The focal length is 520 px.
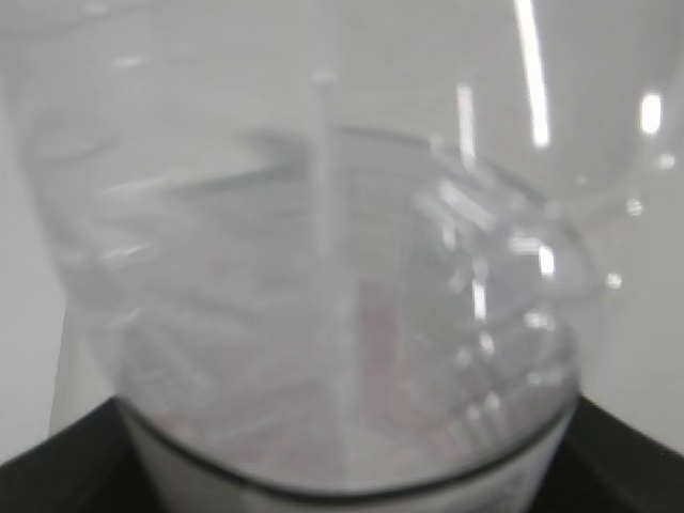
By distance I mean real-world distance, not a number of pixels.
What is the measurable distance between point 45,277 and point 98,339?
41mm

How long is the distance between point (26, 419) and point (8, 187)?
98 millimetres

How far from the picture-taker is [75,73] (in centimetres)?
25.8

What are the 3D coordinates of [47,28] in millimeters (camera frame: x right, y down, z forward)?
(-136, -96, 243)

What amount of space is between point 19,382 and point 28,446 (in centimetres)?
2.9

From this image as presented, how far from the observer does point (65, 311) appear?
0.246 m

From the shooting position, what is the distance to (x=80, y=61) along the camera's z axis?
0.856 feet

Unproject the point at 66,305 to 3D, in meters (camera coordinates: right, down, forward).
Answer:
(-0.129, 0.031, 0.246)

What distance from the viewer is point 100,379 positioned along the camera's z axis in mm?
268

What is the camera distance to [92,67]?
10.54 inches

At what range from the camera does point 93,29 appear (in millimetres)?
270

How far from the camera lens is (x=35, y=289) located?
22.9 centimetres

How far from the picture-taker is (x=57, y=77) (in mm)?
248

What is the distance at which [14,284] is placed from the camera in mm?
218

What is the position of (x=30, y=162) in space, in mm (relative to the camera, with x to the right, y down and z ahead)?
(-138, -33, 233)
